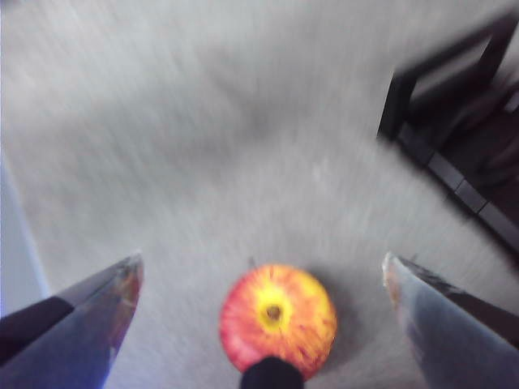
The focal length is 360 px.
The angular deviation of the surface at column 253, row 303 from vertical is 72 deg.
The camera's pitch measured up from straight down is 27 deg.
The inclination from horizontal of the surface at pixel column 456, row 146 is 14 deg.
